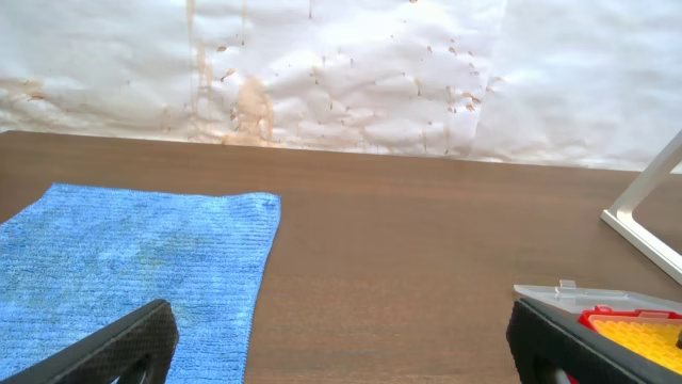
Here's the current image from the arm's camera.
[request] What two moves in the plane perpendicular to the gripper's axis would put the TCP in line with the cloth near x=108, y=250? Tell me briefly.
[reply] Go 0.247 m to the left and 0.136 m down.
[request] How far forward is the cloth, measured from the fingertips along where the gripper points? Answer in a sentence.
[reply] In the gripper's forward direction, the gap from the tips to the cloth measures 0.204 m.
